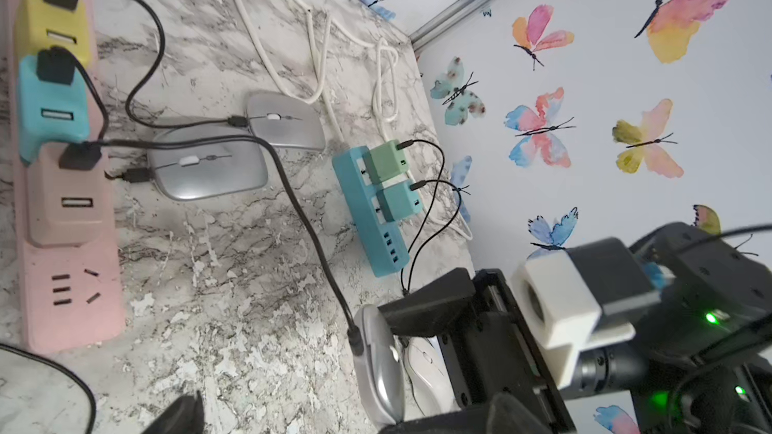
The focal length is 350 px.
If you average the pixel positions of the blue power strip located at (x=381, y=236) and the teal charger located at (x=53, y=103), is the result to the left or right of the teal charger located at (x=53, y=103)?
right
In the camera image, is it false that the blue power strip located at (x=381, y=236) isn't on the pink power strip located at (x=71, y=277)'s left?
no
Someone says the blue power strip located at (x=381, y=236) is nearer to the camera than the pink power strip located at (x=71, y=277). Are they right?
no
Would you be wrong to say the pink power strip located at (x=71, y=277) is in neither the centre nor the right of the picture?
no
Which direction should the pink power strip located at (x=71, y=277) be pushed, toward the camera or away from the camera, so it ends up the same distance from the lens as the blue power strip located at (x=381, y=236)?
away from the camera
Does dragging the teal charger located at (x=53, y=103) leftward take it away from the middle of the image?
yes
